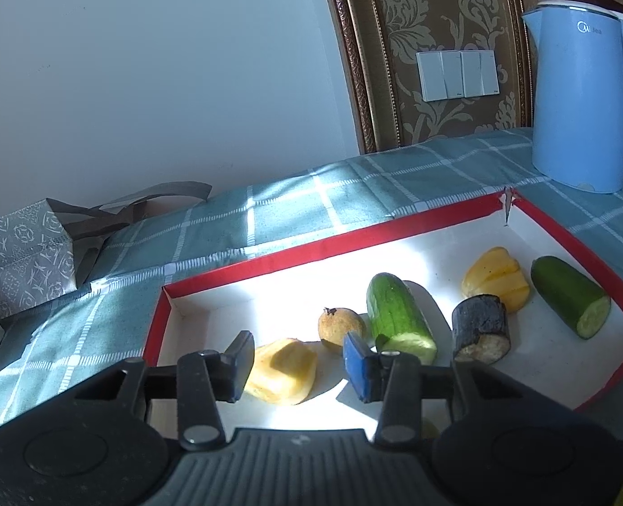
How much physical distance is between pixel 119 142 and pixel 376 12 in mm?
504

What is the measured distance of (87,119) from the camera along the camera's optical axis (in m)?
0.492

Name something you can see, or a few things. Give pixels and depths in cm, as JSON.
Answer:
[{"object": "red-walled tray", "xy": [266, 266], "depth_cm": 26.3}, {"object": "yellow fruit chunk", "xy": [282, 371], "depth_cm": 17.3}]

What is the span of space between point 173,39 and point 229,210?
0.341m

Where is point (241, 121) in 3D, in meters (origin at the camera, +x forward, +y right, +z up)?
(0.556, -0.124, 0.234)

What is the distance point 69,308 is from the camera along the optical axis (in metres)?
0.309

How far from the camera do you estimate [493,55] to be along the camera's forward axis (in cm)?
48.0

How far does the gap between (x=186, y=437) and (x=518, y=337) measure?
20.2cm

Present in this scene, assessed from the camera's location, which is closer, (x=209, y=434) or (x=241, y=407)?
(x=209, y=434)

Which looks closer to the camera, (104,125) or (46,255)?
(46,255)

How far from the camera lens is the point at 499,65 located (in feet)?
1.639

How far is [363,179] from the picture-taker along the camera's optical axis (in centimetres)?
42.3

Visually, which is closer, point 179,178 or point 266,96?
point 266,96

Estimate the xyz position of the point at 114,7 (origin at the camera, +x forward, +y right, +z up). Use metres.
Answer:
(0.395, -0.344, 0.439)

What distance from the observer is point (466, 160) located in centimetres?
41.4

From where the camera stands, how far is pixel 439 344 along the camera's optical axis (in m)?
0.194

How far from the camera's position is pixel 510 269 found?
0.654 feet

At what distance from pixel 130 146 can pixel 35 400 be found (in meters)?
0.480
